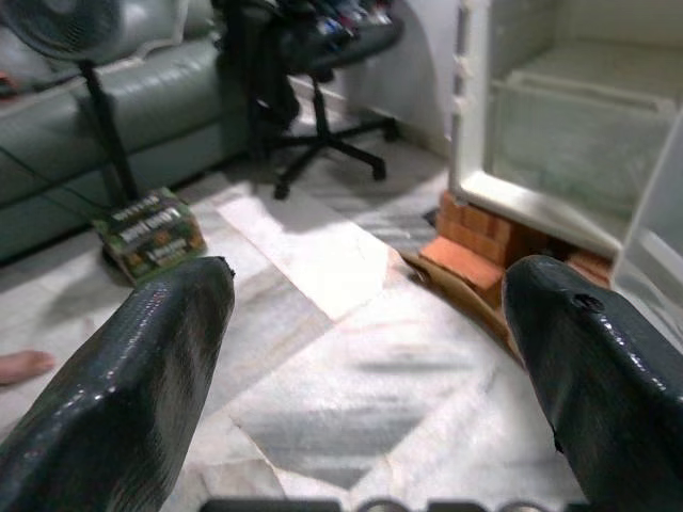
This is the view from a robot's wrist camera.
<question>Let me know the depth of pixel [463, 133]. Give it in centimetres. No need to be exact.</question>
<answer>Looks like 95 centimetres.</answer>
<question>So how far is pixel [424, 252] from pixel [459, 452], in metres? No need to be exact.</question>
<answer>I'd say 0.50 metres.</answer>
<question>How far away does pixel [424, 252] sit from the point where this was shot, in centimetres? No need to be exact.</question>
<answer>Looks like 113 centimetres.</answer>
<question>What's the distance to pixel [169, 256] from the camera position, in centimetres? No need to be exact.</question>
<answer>It's 126 centimetres away.</answer>
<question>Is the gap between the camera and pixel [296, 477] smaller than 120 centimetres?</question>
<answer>Yes.</answer>
